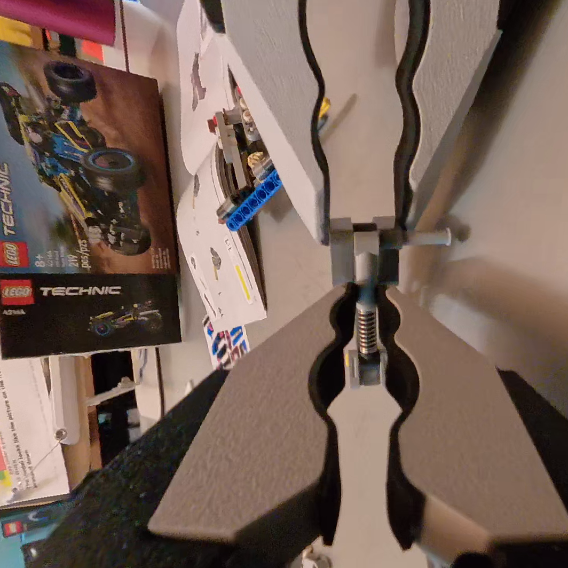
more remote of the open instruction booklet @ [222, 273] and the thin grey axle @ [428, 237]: open instruction booklet
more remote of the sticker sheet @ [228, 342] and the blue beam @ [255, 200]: sticker sheet
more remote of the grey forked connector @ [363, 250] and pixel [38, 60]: pixel [38, 60]
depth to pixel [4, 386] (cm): 50
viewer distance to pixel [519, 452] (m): 0.07
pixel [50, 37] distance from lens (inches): 81
